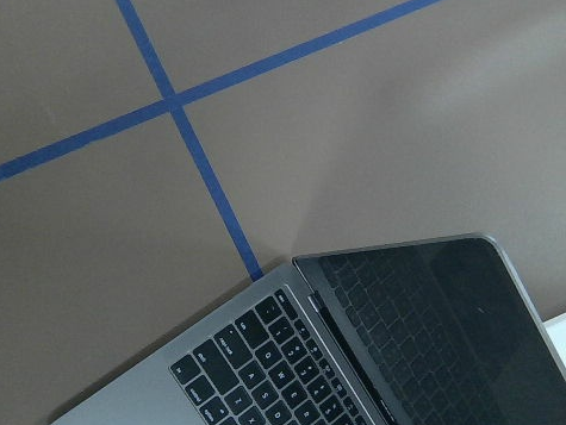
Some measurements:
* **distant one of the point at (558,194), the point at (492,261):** the point at (558,194)
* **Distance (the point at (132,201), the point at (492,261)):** 0.26 m
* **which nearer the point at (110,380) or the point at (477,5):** the point at (110,380)
